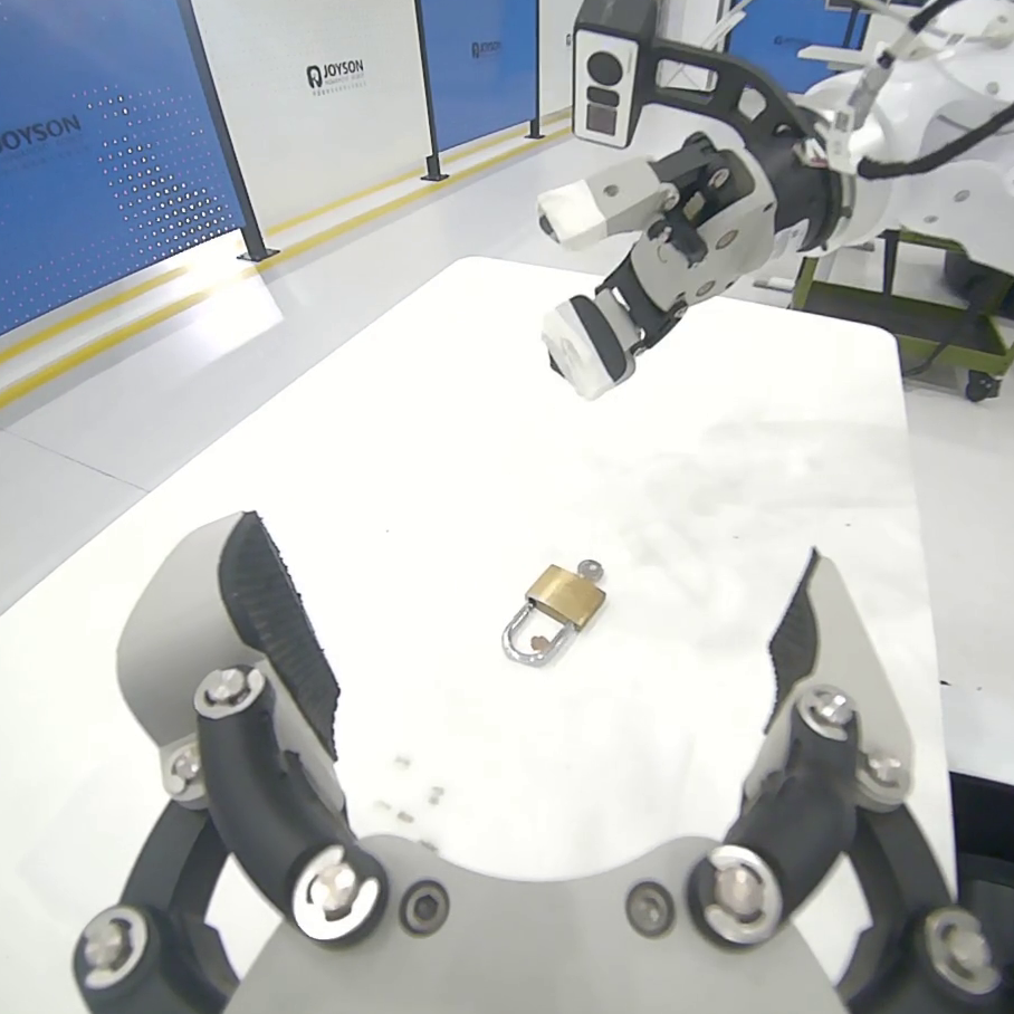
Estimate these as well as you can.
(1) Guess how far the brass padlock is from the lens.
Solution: approximately 357 millimetres
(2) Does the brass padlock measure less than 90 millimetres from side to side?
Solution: yes
